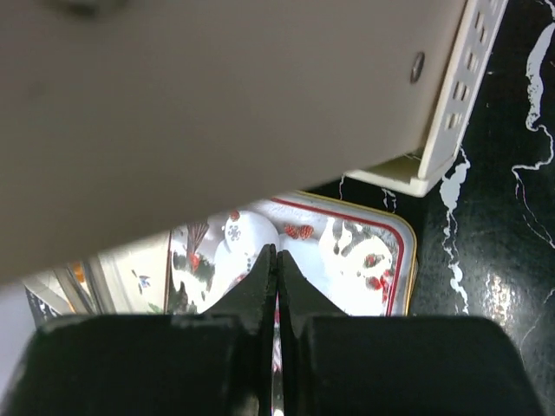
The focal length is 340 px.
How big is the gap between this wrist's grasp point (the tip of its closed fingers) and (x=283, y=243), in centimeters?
5.3

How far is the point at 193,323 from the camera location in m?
0.033

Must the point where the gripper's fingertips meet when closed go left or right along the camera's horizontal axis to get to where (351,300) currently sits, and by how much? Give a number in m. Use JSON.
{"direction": "right", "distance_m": 0.040}

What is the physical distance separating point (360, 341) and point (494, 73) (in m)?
0.192

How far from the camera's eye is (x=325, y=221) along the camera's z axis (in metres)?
0.186

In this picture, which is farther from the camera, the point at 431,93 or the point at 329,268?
the point at 329,268

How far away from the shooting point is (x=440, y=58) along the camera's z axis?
0.344ft

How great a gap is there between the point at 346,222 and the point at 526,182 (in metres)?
0.097

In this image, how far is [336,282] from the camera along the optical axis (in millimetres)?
188

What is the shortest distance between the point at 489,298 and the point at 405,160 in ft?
0.413

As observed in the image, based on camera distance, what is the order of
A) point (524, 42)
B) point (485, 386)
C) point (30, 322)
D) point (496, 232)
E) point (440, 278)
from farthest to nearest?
point (30, 322) → point (440, 278) → point (496, 232) → point (524, 42) → point (485, 386)

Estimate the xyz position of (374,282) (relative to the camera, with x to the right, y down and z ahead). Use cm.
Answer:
(4.8, 3.7, 17.6)

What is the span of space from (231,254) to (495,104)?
0.572 ft

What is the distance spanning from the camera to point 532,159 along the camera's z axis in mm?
172

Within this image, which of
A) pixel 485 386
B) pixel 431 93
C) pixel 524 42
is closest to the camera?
pixel 485 386

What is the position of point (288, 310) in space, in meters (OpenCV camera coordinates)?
(0.002, 0.023, 0.079)

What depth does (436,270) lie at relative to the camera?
213mm

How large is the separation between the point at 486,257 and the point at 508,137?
2.70 inches

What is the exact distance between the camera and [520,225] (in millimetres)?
182

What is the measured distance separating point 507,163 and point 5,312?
82.3 centimetres

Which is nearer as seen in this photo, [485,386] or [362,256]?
[485,386]

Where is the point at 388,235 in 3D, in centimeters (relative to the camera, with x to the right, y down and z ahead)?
(5.4, 1.2, 16.8)

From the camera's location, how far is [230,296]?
0.090 meters

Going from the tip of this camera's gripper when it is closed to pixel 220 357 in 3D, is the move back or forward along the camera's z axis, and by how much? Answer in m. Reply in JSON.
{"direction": "back", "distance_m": 0.115}

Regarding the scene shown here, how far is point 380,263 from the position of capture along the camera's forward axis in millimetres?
173

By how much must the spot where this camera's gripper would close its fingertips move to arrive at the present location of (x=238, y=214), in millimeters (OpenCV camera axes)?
(-25, -18, 67)
